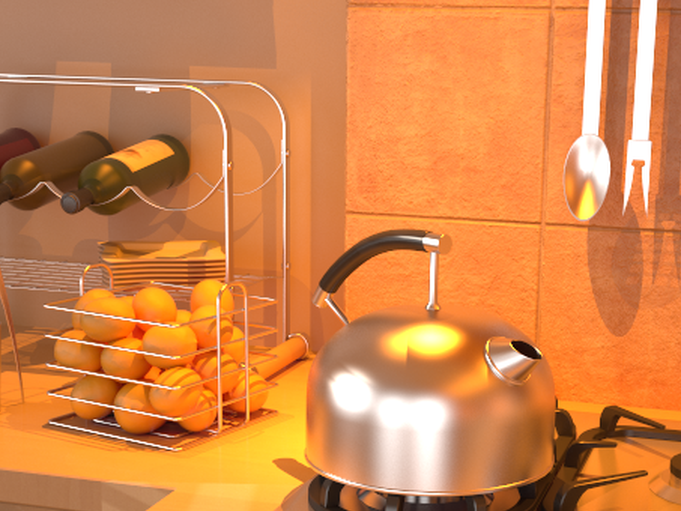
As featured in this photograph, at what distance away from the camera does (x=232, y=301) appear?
158 centimetres

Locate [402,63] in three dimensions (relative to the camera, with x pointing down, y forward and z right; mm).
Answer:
(-235, 1670, 77)

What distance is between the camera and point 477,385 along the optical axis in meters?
1.17

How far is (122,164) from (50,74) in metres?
0.31

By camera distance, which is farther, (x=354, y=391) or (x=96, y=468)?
(x=96, y=468)

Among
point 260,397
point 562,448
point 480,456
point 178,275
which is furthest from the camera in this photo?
point 178,275

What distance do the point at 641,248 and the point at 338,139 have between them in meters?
0.47

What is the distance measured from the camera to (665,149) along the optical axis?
158cm

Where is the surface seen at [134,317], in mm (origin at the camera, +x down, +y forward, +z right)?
(70, 1499, -229)

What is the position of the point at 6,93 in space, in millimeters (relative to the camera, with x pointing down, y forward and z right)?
(-235, 2023, -489)

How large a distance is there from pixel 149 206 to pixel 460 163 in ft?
1.74

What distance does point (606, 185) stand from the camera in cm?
155

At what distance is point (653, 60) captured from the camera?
1530 mm

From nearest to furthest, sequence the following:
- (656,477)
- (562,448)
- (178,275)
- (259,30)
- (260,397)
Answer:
(656,477) < (562,448) < (260,397) < (178,275) < (259,30)

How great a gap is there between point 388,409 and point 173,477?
30 centimetres

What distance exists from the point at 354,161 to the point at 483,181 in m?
0.17

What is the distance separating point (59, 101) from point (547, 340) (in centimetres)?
82

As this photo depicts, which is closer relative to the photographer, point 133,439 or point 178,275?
point 133,439

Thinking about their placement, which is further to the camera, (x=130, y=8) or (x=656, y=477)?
(x=130, y=8)

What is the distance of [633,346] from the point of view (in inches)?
64.0

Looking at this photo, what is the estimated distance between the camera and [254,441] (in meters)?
1.48

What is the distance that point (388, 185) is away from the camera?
170 cm

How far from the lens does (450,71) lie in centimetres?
165
